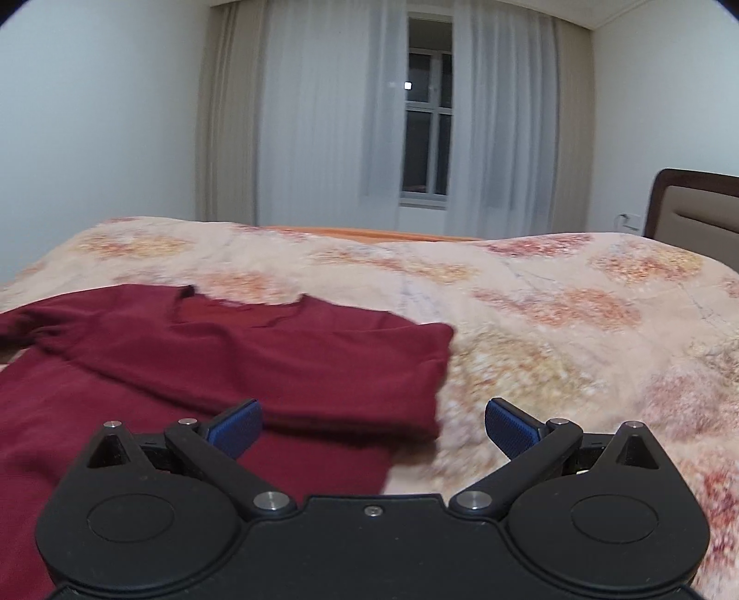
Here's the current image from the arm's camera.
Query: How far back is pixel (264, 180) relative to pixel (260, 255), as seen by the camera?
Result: 6.2 feet
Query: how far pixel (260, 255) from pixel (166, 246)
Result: 0.7 feet
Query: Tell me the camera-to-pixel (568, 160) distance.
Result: 7.2 feet
